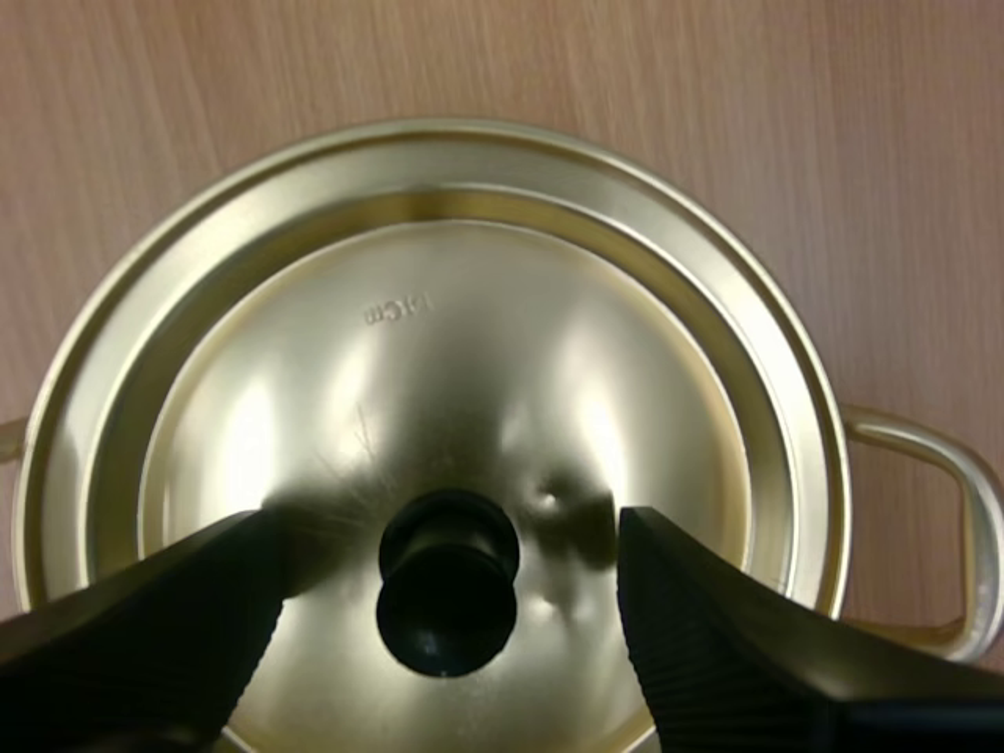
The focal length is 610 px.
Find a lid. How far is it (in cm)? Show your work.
Location: (402, 312)
Edges: (30, 438), (841, 434)
Size in pixels = sqrt((841 - 30)^2 + (438 - 434)^2) = 811 px
Real size ≈ 16.3 cm
Distance from the camera = focal length * real size / size in pixels = 610 * 16.3 / 811 = 12.3 cm
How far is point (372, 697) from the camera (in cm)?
13.6
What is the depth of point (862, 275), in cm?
20.4
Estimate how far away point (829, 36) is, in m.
0.196
